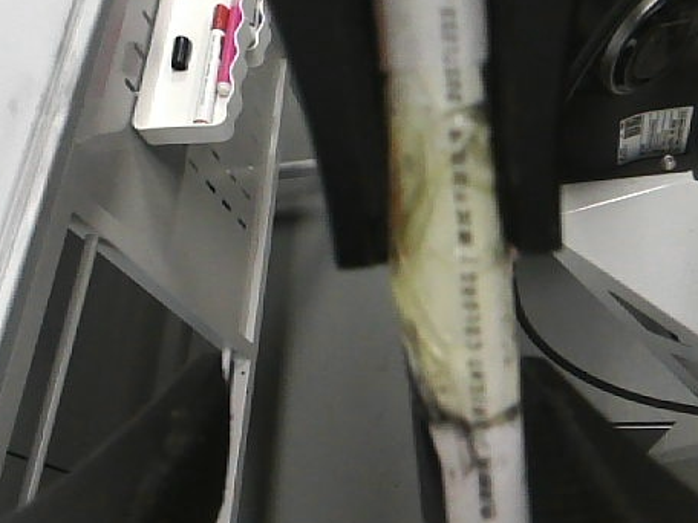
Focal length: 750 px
Euclidean pixel x=161, y=146–the white marker at x=458, y=318 ... 0.648 metres.
camera-nearest of the white marker at x=458, y=318 and pixel x=297, y=332 ... The white marker at x=458, y=318.
pixel x=472, y=81 z distance from camera ... 0.085 metres.
depth reading for pixel x=316, y=496 ... 1.204 metres.
proximity winner pixel x=120, y=519 vs pixel x=362, y=409 ... Pixel x=120, y=519.
distance from camera to pixel x=161, y=146 ... 0.700 metres.
